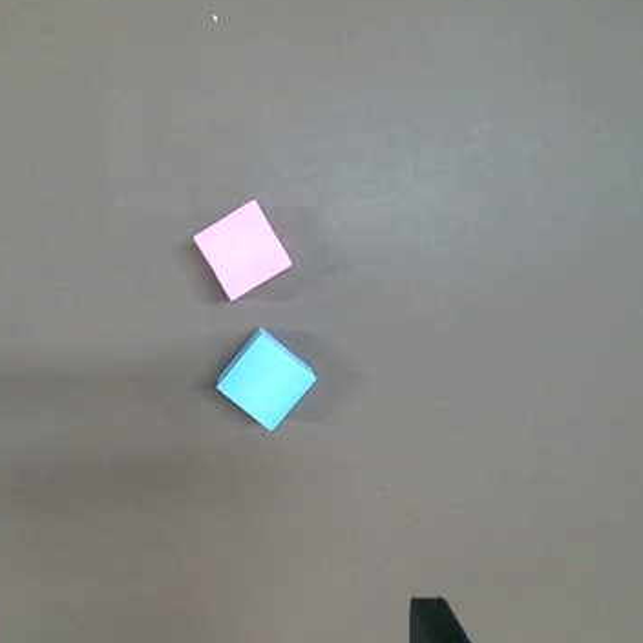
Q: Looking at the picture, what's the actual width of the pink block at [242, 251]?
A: ~2.3 in
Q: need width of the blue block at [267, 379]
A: ~2.5 in
